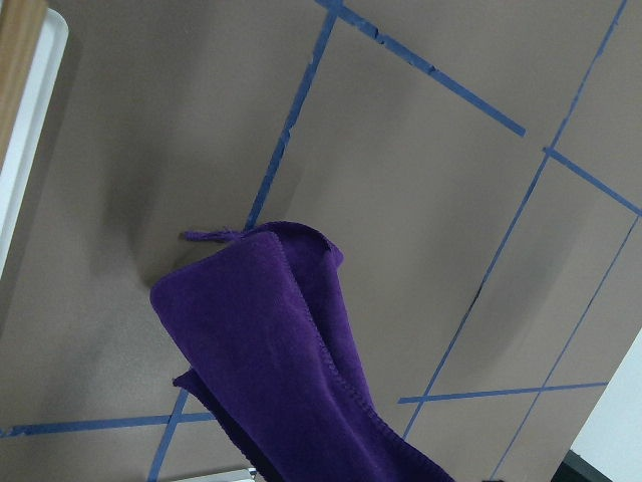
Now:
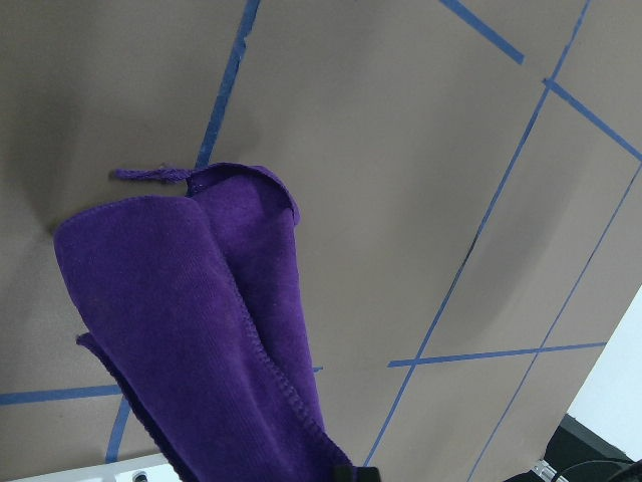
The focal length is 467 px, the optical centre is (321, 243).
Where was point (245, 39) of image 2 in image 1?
[290, 130]
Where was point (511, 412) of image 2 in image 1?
[513, 448]
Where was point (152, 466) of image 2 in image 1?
out of view
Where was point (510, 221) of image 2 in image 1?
[513, 271]
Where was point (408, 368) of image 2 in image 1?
[417, 404]
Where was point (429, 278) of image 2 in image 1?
[438, 323]
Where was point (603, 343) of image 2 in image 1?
[604, 384]
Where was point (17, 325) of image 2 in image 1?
[90, 364]
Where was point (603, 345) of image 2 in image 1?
[604, 386]
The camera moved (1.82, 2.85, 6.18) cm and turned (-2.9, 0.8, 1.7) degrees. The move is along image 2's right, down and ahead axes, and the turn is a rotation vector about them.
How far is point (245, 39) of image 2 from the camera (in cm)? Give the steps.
In image 1: (290, 130)
Lens distortion: small
Without the rotation = (290, 130) rotated by (2.9, -0.8, -1.7) degrees = (279, 106)
Parallax in y = 106 - 39 = 67 px
Pixels from centre = 106 - 243 = -137 px
Depth = (focal length × move down - pixels from centre × move ahead) / parallax = (467 × 2.85 - (-137) × 6.18) / 67 = (1330.95 - (-846.66)) / 67 = 2177.61 / 67 = 32.5 cm
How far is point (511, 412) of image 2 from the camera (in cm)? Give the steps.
In image 1: (513, 448)
Lens distortion: small
Without the rotation = (513, 448) rotated by (2.9, -0.8, -1.7) degrees = (507, 414)
Parallax in x = 507 - 511 = -4 px, too small to triangulate
Depth by eye ≈ 99.4 cm
